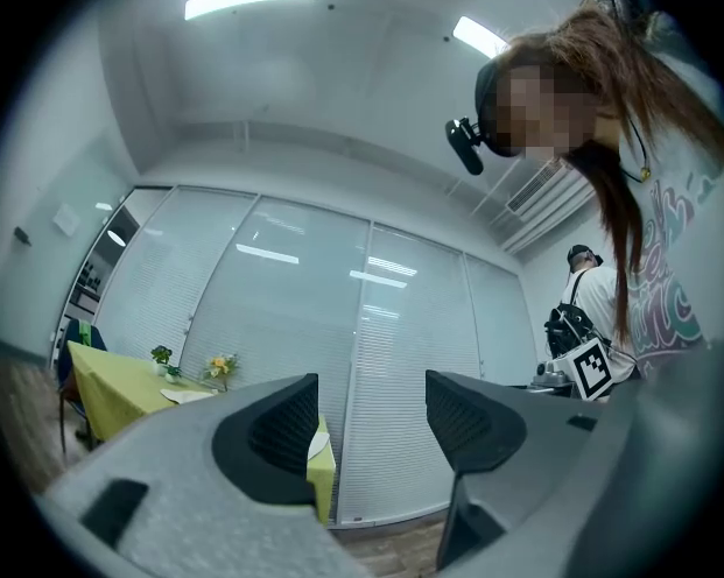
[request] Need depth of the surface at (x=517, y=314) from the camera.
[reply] Approximately 1.659 meters.
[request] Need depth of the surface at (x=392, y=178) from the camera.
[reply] Approximately 2.061 meters.
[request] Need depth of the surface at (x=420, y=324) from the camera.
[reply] Approximately 1.285 meters.
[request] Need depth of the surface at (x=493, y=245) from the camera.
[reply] Approximately 2.105 meters.
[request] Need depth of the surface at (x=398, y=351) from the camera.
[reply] Approximately 1.154 meters.
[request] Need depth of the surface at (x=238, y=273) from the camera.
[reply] Approximately 1.096 meters.
